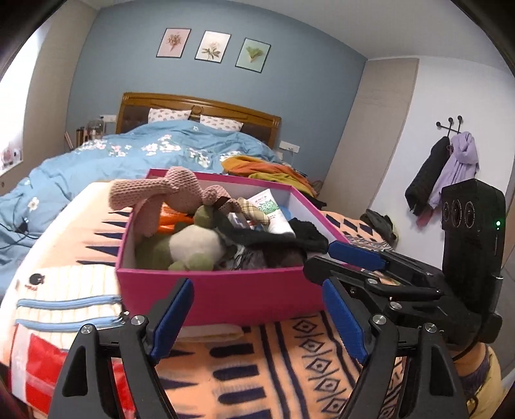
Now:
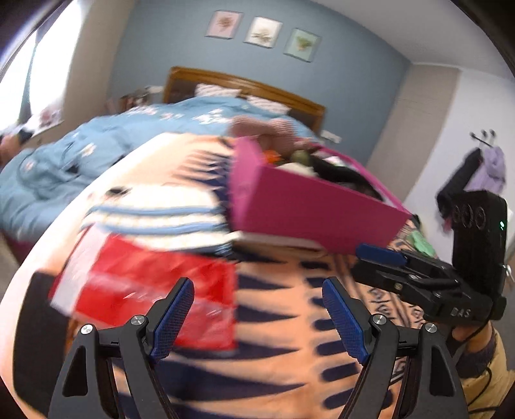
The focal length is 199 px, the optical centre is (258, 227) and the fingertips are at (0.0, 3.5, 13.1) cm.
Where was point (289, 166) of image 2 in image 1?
[182, 236]
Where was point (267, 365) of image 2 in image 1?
out of view
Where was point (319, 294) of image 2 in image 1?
[232, 388]
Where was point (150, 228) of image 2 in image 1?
[61, 324]
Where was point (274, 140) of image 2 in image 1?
[170, 197]
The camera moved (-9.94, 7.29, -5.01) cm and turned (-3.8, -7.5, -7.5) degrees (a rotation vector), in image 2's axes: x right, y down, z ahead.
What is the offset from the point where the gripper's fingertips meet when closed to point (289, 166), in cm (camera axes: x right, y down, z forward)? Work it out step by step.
Match in image 1: (182, 236)
Lens distortion: small
Corrected for the turn = (182, 236) rotated by (3.8, 7.5, 7.5) degrees = (211, 215)
Parallax in x = 211 - 289 = -78 px
Pixels from centre = 211 - 258 = -47 px
Depth = (focal length * move right - pixels from centre * move ahead) / parallax = (199 * (-9.94) - (-47) * (-5.01)) / (-78) = (-1978.06 - 235.47) / (-78) = -2213.53 / (-78) = 28.4 cm
Right of the camera ≈ 4.6 cm
Down from the camera ≈ -9.1 cm
From the fingertips = (right, down, depth) - fingertips = (4.6, -9.1, 28.4) - (0.0, 3.5, 13.1) = (4.6, -12.6, 15.3) cm
Between the fingers? no
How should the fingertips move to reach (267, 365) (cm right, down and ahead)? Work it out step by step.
Match in image 1: out of view, so can't triangulate
Depth by eye ≈ 14.0 cm
Right of the camera ≈ 0.8 cm
Down from the camera ≈ 11.7 cm
From the fingertips = (right, down, depth) - fingertips = (0.8, 11.7, 14.0) - (0.0, 3.5, 13.1) = (0.8, 8.2, 0.9) cm
Between the fingers? no
